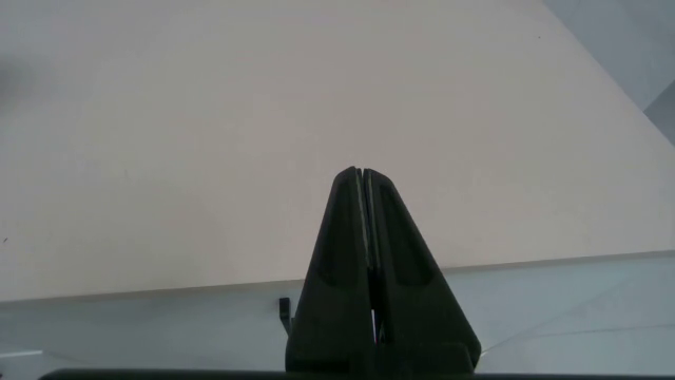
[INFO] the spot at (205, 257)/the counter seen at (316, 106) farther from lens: The counter seen at (316, 106).
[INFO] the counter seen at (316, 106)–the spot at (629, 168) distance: 352 millimetres.
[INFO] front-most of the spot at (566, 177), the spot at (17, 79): The spot at (566, 177).
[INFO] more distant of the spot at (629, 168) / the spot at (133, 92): The spot at (133, 92).
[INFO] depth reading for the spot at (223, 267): 306 millimetres.
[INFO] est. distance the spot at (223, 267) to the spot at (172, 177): 120 millimetres.
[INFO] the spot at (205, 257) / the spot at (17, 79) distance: 376 millimetres.
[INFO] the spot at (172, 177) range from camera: 359 millimetres.
